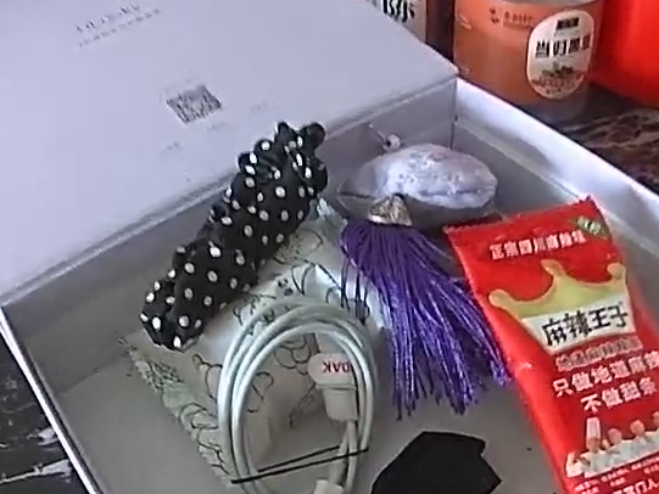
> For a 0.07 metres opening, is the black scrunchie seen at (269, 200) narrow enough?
yes
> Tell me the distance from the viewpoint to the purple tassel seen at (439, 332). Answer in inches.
9.7 inches
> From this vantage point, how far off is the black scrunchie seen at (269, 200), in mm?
268 millimetres
